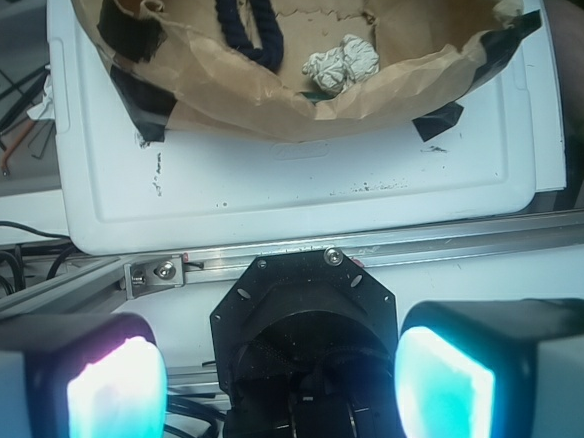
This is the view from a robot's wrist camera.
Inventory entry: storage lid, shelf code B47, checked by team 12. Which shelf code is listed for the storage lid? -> The storage lid's shelf code is B47.
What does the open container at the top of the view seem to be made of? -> Brown paper
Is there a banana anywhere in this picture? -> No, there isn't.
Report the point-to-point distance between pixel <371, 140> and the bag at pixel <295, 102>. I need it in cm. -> Around 15.7 centimeters
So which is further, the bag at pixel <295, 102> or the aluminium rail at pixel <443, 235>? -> The aluminium rail
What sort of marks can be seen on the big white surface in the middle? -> It has small dark scuffs and specks scattered on it.
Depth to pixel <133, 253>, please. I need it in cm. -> Around 29.0 centimeters
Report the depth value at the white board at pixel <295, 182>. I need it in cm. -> Around 29.6 centimeters
